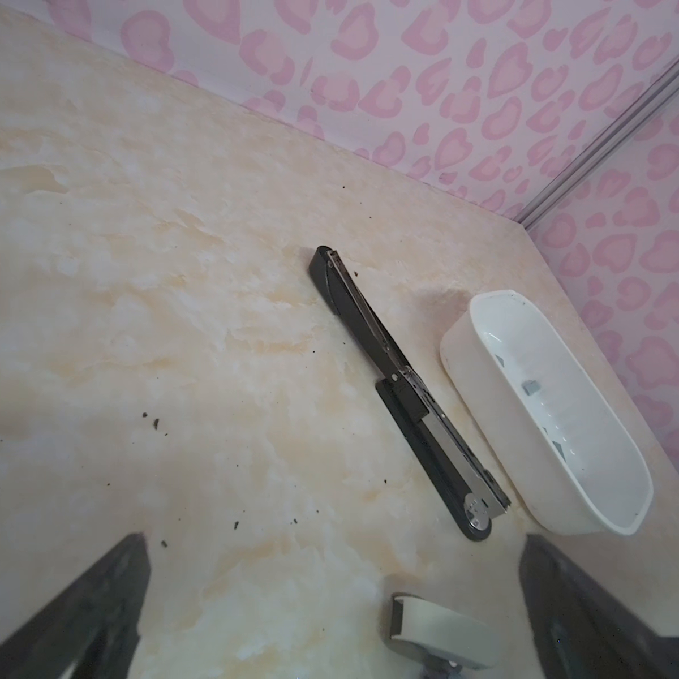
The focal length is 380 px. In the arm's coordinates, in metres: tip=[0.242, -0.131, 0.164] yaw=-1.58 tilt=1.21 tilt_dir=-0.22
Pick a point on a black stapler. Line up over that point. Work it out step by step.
Black stapler: at (471, 493)
Spot straight below the gripper: (179, 621)
Offset right in the image ~ 0.222 m
Offset up in the image ~ 0.092 m
Image right, in the arm's axes = (cos(yaw), sin(yaw)) = (cos(-1.58), sin(-1.58)) = (-0.009, -1.000)
Image up, in the arm's axes = (-sin(yaw), cos(yaw)) = (1.000, -0.009)
Move = offset right * image right + offset up * image up = 0.222 * (-0.009, -1.000) + 0.092 * (1.000, -0.009) = (0.090, -0.223) m
Target = tip + move = (0.242, -0.131) + (0.090, -0.223) = (0.332, -0.354) m
Distance to move = sqrt(0.090**2 + (-0.223)**2) = 0.240 m
Lined up already (within 0.02 m)? 0.240 >= 0.02, so no
